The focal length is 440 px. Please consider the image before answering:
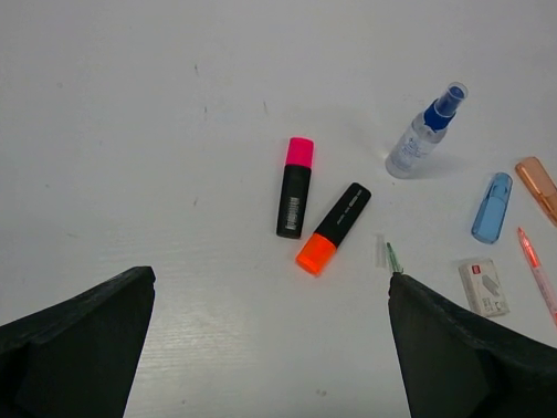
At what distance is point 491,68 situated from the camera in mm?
533

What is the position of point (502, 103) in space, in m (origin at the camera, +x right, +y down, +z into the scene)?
(0.266, -0.125, 0.514)

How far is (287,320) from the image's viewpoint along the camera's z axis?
1.283 feet

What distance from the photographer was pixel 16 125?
0.434 meters

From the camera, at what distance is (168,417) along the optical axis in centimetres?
35.0

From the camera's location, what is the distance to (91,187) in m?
0.418

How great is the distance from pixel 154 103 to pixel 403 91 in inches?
10.97

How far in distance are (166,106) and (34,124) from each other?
0.129 meters

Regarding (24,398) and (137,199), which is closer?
(24,398)

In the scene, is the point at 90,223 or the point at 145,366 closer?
the point at 145,366

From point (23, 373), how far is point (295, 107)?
430mm

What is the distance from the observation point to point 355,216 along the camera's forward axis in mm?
425

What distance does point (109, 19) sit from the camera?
49.6cm

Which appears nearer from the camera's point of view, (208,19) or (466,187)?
(466,187)

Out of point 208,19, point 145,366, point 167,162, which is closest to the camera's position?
point 145,366

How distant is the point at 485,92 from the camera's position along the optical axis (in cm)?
51.7

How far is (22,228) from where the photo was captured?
1.299ft

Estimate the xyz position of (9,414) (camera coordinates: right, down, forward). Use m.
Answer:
(-0.046, 0.035, 0.073)

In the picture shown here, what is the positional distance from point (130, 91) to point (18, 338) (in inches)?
16.52

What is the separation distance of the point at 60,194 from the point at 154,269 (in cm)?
11.7

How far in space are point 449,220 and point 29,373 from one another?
0.432 m

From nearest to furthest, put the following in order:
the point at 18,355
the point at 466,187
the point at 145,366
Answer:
1. the point at 18,355
2. the point at 145,366
3. the point at 466,187

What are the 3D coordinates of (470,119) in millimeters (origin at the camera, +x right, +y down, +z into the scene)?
(221, -102, 499)
